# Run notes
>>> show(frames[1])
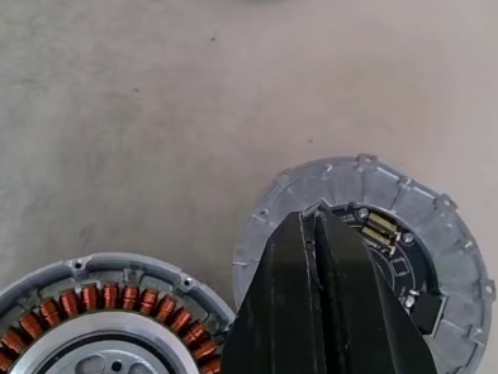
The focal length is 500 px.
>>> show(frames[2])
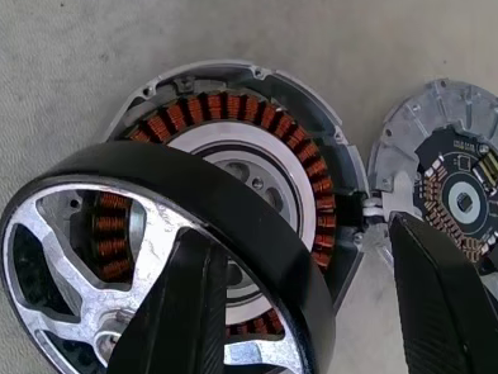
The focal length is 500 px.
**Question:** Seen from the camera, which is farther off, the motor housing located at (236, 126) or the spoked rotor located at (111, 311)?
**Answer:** motor housing

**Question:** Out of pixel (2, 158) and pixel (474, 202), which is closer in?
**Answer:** pixel (2, 158)

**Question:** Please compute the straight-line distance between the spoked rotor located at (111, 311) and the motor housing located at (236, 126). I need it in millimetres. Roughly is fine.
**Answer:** 59

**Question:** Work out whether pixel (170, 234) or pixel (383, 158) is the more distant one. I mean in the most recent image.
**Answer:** pixel (383, 158)

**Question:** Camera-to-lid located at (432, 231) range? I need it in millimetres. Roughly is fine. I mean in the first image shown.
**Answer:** 184

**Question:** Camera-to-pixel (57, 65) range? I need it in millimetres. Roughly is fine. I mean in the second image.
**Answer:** 140

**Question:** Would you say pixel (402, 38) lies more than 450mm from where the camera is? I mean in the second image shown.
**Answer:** No

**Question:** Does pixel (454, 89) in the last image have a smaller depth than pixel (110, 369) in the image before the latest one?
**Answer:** No

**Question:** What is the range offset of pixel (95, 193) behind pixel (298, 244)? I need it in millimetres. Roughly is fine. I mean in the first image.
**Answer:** 106

